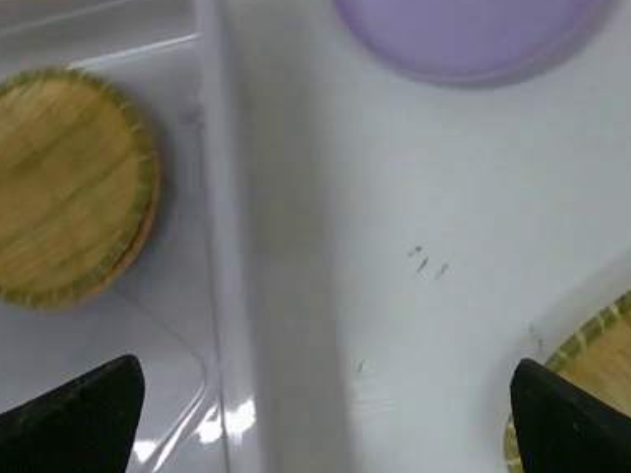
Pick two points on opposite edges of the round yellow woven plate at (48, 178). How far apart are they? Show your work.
Physical size ≈ 17.4 cm
Opposite edges: (2, 297), (96, 77)
Size in pixels = √((96 − 2)² + (297 − 77)²) = 239 px
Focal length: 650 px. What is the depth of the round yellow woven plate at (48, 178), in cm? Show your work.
Distance = focal length × physical size ÷ size in pixels = 650 × 17.4 ÷ 239 = 47.3 cm
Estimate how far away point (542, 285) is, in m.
0.425
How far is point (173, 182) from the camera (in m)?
0.486
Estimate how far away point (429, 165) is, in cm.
45.1
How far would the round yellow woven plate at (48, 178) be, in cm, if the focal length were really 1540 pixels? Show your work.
Distance = focal length × physical size ÷ size in pixels = 1540 × 17.4 ÷ 239 = 112.1 cm
